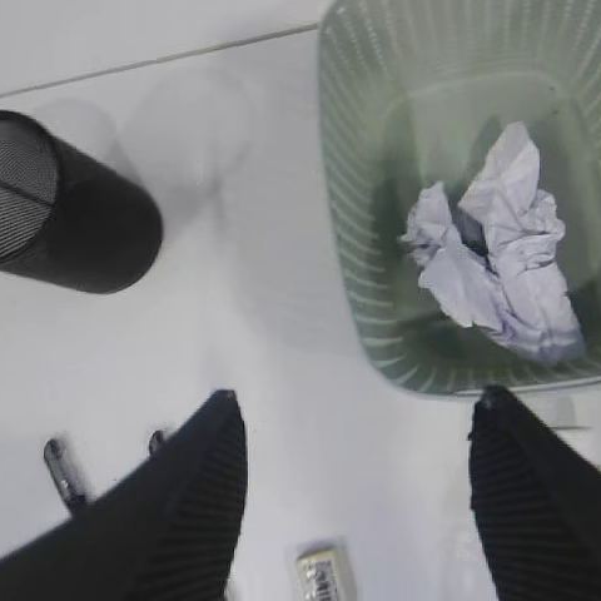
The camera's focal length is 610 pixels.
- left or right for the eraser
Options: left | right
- left
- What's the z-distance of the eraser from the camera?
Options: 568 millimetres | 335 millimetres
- 335 millimetres
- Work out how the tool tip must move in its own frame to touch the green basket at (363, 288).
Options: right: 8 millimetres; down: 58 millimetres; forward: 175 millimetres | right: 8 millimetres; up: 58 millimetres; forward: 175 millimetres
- right: 8 millimetres; down: 58 millimetres; forward: 175 millimetres
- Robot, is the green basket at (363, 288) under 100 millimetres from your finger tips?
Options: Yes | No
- No
